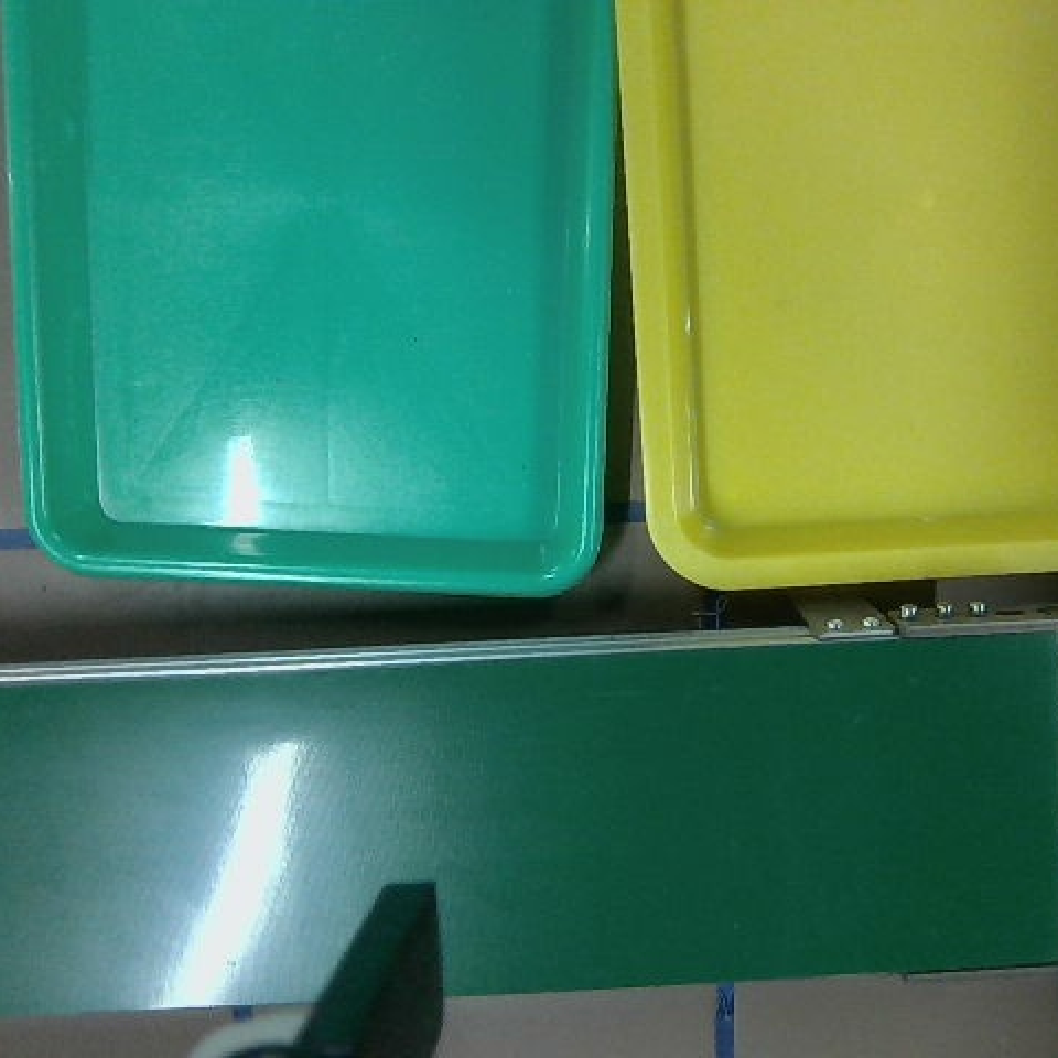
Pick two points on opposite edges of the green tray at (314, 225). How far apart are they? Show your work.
Actual span ~ 25.0 cm
Edges: (16, 297), (607, 297)
Apparent span = 607 - 16 = 591 px
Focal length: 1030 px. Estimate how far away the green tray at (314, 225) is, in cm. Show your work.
Depth = focal length * actual span / apparent span = 1030 * 25.0 / 591 = 43.6 cm
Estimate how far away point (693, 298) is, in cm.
45.7
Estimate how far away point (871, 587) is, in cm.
48.4
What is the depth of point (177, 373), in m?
0.46
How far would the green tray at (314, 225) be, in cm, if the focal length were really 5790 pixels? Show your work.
Depth = focal length * actual span / apparent span = 5790 * 25.0 / 591 = 244.9 cm
